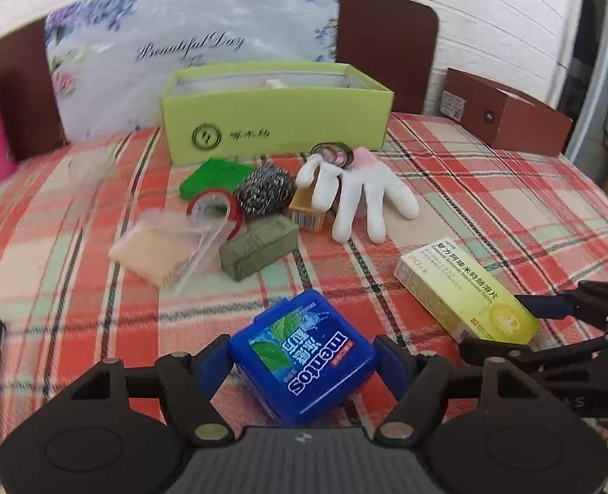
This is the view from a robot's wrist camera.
Of the point at <554, 174> and the point at <227, 126>, the one sitting further away is the point at <554, 174>.
Of the pair the point at <410, 18> and the point at <163, 288>, the one farther out is the point at <410, 18>.
As for the point at <175, 73> and the point at <74, 347>, the farther away is the point at <175, 73>.
